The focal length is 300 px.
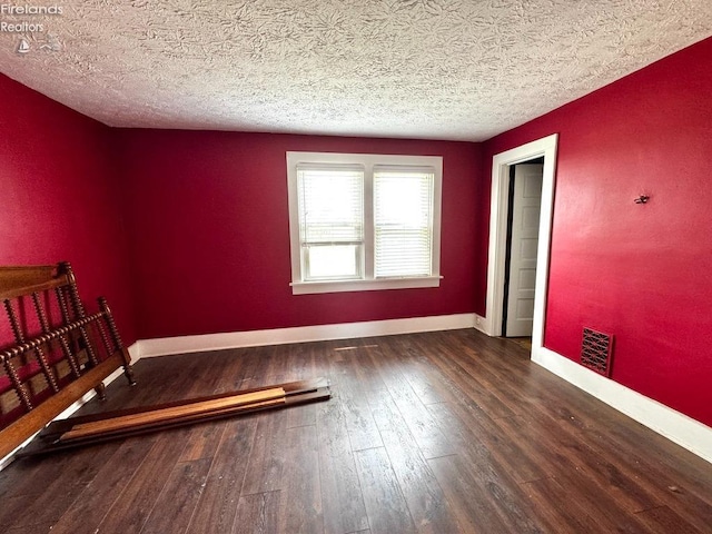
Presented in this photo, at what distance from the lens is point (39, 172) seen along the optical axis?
2119mm

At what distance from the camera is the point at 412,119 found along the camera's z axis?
9.29 ft

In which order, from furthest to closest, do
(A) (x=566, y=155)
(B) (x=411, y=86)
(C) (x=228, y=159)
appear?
1. (C) (x=228, y=159)
2. (A) (x=566, y=155)
3. (B) (x=411, y=86)

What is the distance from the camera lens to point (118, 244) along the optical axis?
9.92 ft

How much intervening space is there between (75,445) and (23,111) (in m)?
2.22

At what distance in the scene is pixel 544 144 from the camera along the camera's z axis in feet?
9.06

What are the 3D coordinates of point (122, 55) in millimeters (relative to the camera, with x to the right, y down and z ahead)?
(-1335, -1214, 1694)

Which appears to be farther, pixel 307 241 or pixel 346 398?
pixel 307 241

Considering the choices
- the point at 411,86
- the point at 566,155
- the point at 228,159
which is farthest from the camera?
the point at 228,159

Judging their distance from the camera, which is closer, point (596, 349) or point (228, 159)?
point (596, 349)

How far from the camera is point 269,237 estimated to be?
132 inches

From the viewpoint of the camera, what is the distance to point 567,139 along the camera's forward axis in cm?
255

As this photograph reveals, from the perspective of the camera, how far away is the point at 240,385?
264cm

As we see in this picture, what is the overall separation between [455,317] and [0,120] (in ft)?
14.5

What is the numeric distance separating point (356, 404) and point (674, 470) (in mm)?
1894

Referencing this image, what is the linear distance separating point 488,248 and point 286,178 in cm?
256

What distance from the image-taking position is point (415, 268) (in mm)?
3779

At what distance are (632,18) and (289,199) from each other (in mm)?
2854

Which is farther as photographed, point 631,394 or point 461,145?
point 461,145

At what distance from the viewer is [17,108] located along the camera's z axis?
6.38 feet

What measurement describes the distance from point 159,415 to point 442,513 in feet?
6.42

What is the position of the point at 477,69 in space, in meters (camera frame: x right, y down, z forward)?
(0.78, -1.27, 1.90)

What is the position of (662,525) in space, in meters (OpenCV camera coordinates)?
(1.39, 1.17, 1.34)
